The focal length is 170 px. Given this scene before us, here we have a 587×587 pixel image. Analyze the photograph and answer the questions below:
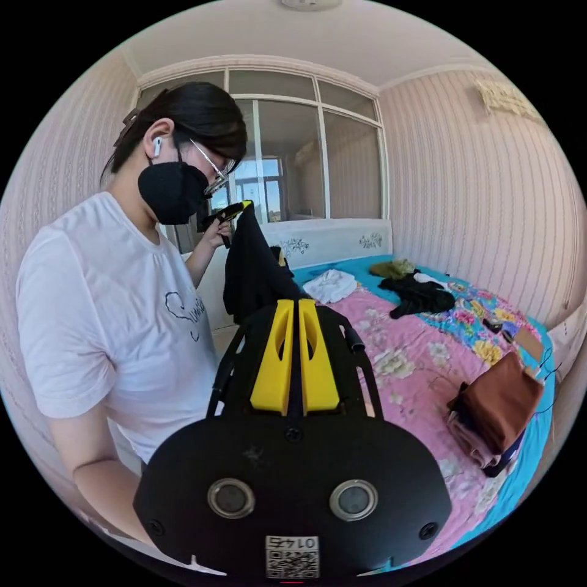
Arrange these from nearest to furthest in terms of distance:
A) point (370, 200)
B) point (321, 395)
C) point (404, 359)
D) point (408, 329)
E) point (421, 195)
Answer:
point (321, 395) → point (404, 359) → point (408, 329) → point (421, 195) → point (370, 200)

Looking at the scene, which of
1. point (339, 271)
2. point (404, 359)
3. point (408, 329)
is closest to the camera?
point (404, 359)

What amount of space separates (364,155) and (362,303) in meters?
2.061

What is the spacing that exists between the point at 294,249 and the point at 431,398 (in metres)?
1.437

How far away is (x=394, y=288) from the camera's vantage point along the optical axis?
115.3cm

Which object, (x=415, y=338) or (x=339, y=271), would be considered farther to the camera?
(x=339, y=271)

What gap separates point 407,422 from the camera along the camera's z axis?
1.286 ft

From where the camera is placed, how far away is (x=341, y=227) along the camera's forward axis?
1609 millimetres

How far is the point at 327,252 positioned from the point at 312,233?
0.259 m

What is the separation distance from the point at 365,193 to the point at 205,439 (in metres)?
2.499

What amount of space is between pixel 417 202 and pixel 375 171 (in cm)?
71.4

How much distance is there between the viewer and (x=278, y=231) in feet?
4.598

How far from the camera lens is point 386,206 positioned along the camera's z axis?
1841 millimetres

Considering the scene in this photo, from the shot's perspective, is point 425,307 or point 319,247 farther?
point 319,247

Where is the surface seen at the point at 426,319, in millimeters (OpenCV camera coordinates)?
(776, 115, 834)

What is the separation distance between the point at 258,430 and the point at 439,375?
799mm

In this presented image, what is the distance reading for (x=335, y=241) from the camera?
5.375 feet

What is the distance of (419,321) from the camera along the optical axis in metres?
0.825

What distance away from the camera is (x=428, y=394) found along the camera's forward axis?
0.458 meters

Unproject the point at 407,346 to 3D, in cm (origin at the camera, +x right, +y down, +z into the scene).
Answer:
(52.4, 21.6, 68.2)

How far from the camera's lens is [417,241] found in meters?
1.653

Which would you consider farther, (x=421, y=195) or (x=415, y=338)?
(x=421, y=195)

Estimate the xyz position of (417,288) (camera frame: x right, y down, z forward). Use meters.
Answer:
(0.873, -0.080, 1.042)
